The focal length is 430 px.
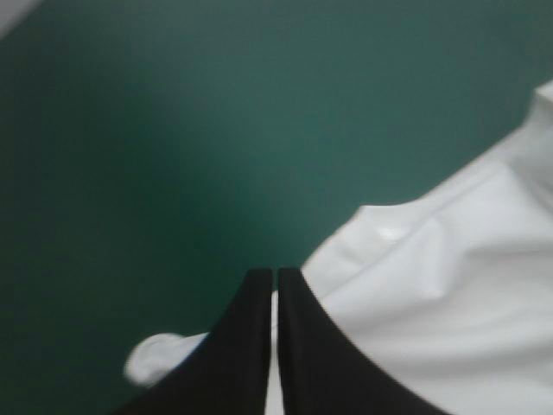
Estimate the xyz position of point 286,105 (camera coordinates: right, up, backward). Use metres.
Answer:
(0.010, 0.061, -0.321)

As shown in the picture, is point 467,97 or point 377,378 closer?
point 377,378

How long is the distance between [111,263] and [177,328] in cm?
7.2

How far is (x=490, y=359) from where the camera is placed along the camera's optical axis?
251mm

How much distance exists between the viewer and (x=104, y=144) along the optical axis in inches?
13.76

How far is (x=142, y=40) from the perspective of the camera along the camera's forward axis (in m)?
0.36

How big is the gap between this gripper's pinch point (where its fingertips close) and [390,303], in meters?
0.16

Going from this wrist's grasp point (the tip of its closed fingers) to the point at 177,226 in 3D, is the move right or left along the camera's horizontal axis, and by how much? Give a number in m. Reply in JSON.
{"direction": "left", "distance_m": 0.073}

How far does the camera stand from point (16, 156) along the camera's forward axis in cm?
36.6

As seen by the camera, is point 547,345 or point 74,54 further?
point 74,54

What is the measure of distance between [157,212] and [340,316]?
15.5 cm

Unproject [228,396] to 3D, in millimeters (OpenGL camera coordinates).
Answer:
(-6, -30, -62)

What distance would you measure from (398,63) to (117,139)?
0.23 m

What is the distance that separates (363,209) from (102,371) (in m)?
0.22

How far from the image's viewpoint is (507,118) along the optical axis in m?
0.28

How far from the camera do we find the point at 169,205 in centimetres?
32.5

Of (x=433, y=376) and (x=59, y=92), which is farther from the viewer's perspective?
(x=59, y=92)

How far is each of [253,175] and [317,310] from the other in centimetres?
22.6

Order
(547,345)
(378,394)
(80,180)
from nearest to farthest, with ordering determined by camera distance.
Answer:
(378,394) < (547,345) < (80,180)

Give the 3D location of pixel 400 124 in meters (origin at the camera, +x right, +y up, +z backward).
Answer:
(0.089, 0.043, -0.300)

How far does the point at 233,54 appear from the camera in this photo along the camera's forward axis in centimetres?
34.0

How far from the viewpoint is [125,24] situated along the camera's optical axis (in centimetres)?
37.1

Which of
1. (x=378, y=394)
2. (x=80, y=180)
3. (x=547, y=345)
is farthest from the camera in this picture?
(x=80, y=180)

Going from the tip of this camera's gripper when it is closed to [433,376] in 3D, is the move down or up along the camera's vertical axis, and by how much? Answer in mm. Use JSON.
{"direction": "down", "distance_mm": 83}

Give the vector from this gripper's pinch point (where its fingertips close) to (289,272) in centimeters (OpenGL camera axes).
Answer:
(0.3, 0.9, 0.7)

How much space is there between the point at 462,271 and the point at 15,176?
1.150 ft

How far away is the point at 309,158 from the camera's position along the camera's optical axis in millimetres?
307
